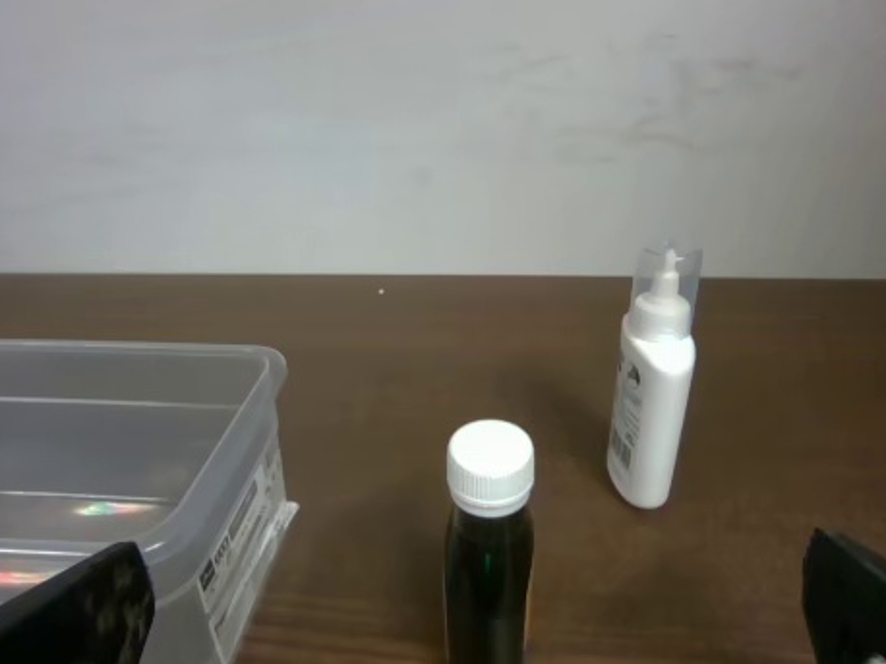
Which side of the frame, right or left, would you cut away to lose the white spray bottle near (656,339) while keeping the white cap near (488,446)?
Right.
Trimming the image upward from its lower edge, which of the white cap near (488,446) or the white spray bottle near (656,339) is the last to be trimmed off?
The white spray bottle.
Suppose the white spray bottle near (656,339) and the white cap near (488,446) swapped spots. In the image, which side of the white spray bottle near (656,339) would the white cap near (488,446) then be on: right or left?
Right.
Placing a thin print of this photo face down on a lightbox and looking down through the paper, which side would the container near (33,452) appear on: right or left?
Right.
